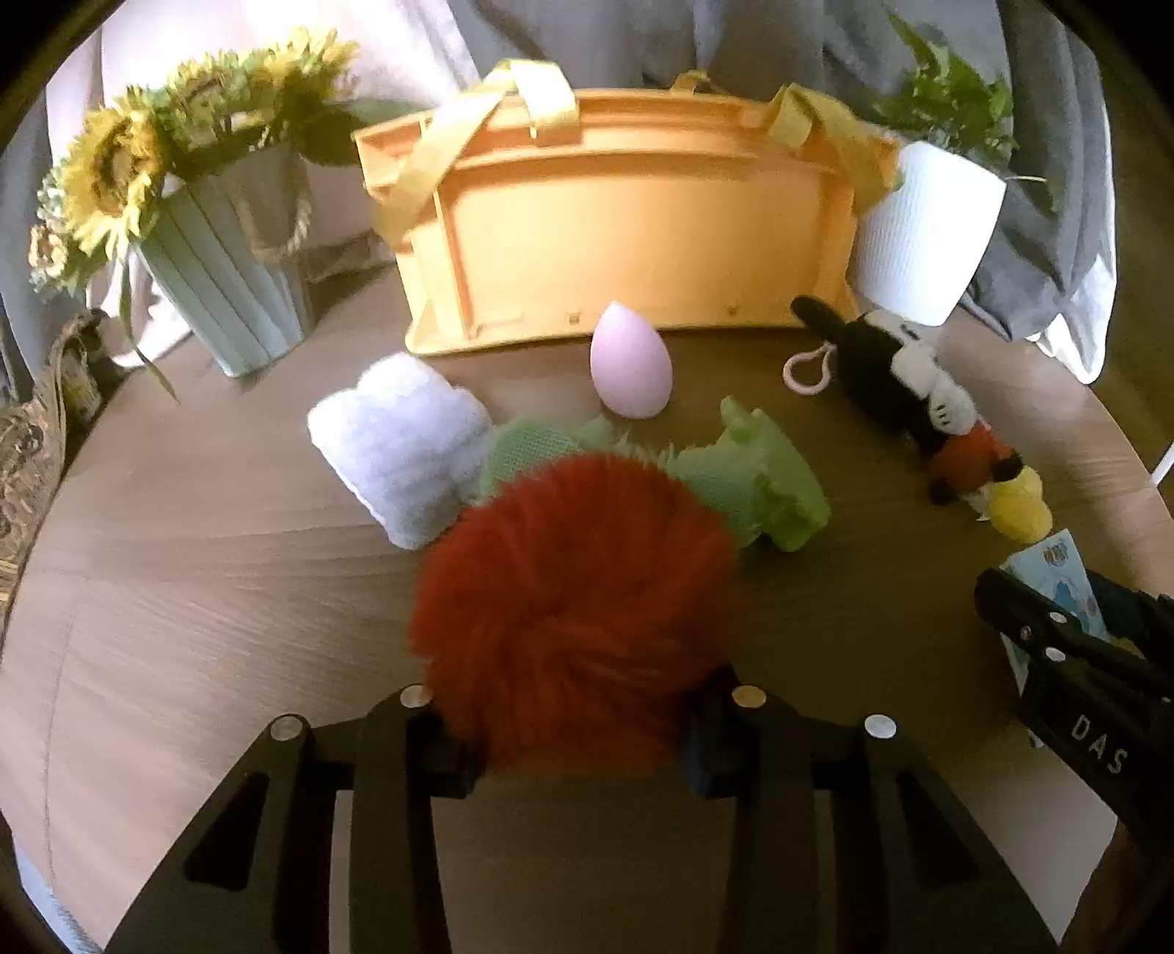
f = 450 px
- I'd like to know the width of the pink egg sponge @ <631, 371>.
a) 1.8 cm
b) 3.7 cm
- b
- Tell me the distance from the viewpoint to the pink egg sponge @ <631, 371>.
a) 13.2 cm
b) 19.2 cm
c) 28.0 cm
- b
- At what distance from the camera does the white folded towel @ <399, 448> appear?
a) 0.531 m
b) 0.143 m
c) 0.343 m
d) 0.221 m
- b
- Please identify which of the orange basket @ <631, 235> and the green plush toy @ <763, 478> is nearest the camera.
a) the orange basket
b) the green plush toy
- b
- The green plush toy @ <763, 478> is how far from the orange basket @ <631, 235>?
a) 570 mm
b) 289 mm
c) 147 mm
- c
